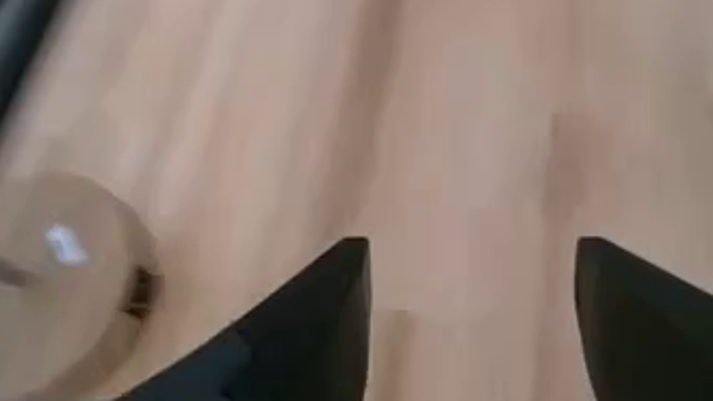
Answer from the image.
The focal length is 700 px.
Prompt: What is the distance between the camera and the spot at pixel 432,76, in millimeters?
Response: 454 mm.

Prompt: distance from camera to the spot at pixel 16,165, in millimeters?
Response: 495 mm.

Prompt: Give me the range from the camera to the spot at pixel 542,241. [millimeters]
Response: 392 mm.

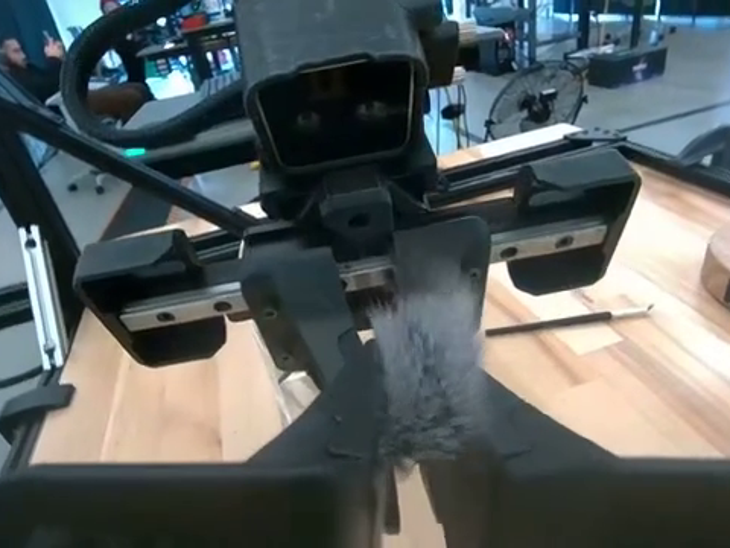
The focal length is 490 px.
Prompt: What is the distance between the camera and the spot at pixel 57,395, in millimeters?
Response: 440 mm.

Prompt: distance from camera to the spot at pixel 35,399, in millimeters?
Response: 436 mm.

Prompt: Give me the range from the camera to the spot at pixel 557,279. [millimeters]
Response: 182 mm.

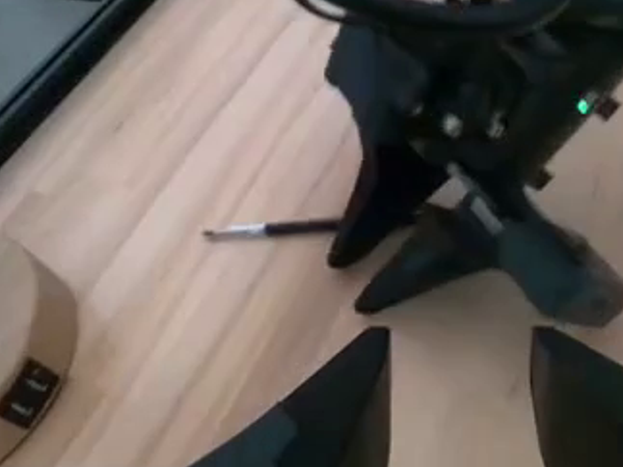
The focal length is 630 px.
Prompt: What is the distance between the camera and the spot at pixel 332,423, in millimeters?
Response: 70 mm.

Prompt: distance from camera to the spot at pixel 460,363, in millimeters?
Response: 266 mm.

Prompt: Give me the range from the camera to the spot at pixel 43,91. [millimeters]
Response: 462 mm.

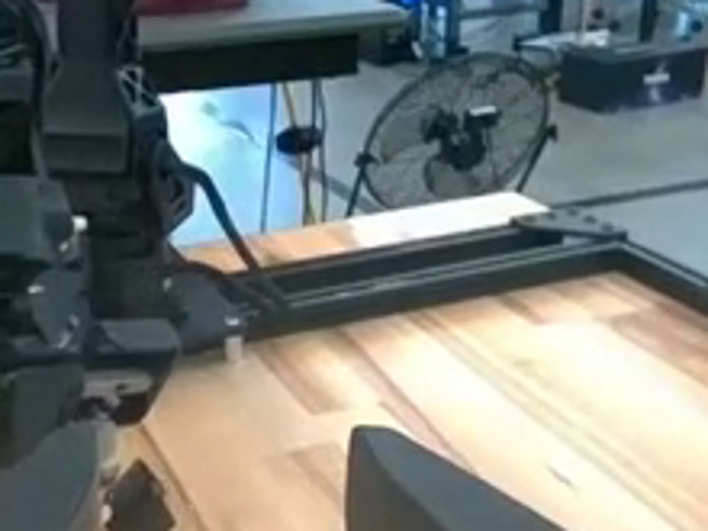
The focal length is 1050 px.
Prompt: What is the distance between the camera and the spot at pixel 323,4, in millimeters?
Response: 1110 mm.

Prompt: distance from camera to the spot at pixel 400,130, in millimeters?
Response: 3141 mm.

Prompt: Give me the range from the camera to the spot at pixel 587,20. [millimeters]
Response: 4910 mm.

